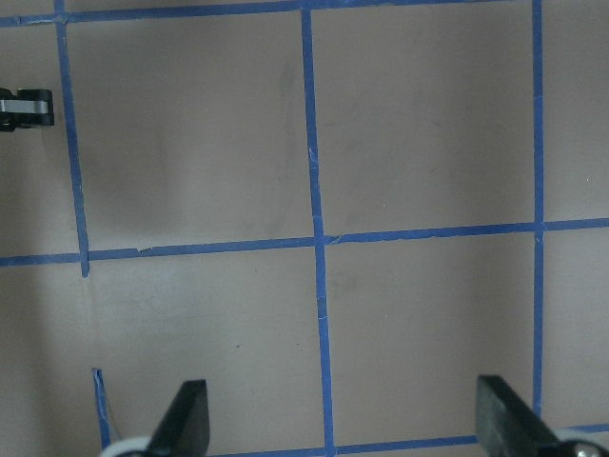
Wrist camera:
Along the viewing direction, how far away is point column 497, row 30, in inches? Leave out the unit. 17.7
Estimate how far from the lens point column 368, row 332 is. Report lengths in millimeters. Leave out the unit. 486
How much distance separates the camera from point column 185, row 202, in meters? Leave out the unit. 0.461
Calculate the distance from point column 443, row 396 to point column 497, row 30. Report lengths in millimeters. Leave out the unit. 396
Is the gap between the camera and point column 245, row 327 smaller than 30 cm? No.
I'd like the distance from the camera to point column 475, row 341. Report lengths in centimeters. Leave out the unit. 49.1
